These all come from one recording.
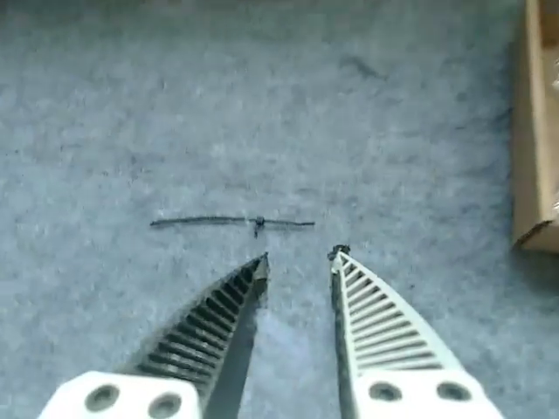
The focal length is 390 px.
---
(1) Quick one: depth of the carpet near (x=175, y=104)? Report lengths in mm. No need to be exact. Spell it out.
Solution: Three hundred seven millimetres
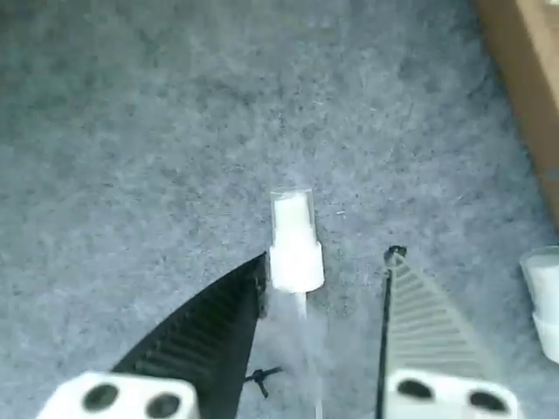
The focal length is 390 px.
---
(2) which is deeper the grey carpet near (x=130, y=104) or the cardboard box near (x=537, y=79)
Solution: The grey carpet
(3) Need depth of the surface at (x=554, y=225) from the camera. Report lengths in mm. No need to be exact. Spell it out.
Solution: One hundred fifty-five millimetres
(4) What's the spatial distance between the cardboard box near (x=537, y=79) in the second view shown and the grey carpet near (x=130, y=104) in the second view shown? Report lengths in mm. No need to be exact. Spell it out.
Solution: One hundred fifty-seven millimetres
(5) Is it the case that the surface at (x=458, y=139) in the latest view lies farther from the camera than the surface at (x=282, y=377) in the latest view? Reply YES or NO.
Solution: NO
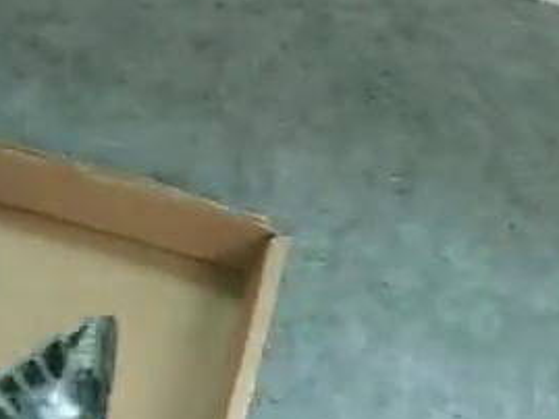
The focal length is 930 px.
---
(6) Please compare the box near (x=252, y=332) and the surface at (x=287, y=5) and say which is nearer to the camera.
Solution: The box near (x=252, y=332)
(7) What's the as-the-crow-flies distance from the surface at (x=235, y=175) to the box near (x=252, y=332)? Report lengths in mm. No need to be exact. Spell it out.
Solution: Eighty-four millimetres
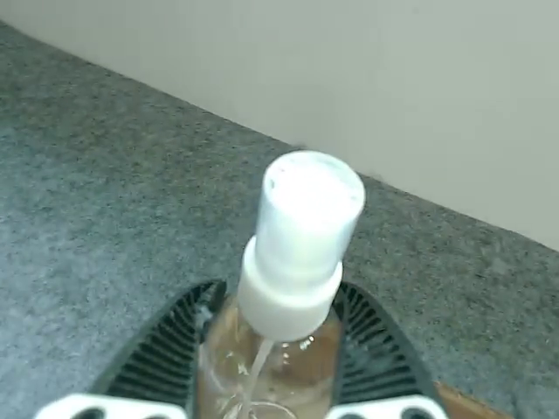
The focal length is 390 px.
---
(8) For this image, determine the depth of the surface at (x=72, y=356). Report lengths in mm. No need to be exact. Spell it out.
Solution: One hundred ninety millimetres
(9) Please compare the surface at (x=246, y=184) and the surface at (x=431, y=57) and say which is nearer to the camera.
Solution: The surface at (x=431, y=57)
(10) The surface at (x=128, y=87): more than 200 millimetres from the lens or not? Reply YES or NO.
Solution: YES
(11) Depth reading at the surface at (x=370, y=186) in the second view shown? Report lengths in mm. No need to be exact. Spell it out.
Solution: One hundred sixty-six millimetres
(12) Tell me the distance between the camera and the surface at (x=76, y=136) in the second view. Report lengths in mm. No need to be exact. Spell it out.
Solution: One hundred eighty-seven millimetres
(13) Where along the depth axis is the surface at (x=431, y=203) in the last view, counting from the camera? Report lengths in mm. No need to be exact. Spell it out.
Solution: Two hundred eighty-seven millimetres
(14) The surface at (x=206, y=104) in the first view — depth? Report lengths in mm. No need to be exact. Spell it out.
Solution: Three hundred one millimetres
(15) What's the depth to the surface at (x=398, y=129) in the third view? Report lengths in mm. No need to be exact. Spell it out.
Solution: Three hundred seventy-one millimetres
